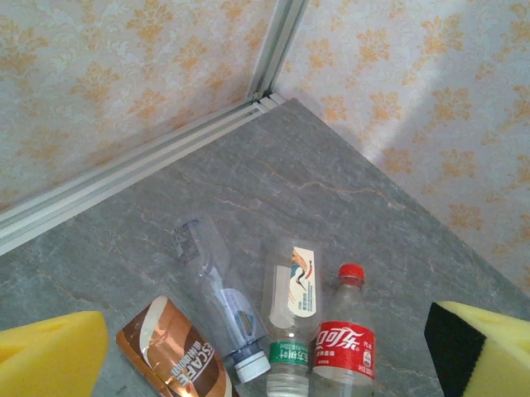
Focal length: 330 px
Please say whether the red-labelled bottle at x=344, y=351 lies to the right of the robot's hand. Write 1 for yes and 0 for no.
1
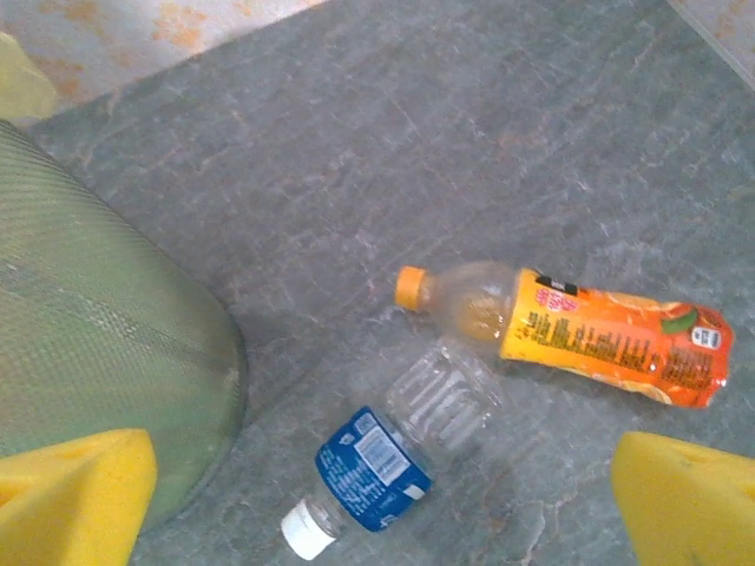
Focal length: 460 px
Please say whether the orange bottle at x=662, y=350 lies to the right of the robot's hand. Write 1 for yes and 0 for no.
1
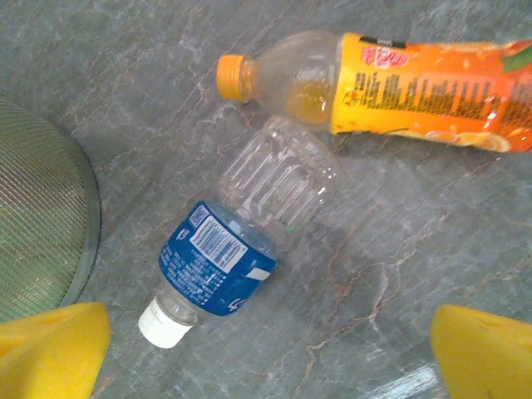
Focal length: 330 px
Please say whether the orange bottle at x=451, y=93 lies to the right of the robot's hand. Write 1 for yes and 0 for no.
1
